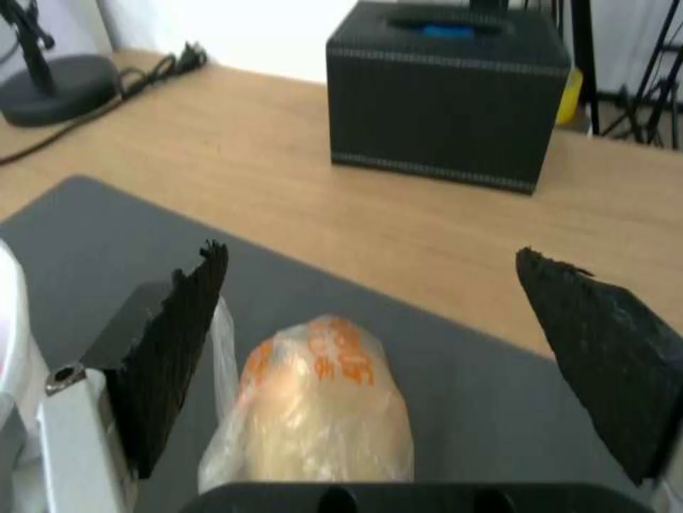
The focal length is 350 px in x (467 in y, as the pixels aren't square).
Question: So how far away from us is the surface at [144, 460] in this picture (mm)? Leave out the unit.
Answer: 80

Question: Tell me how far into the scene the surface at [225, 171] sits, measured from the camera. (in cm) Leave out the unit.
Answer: 36.5

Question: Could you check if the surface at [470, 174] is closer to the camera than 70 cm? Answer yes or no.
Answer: Yes.

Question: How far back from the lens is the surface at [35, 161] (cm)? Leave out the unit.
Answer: 39.9

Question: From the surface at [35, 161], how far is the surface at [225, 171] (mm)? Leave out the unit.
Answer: 236

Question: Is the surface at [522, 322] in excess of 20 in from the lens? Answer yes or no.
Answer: No.

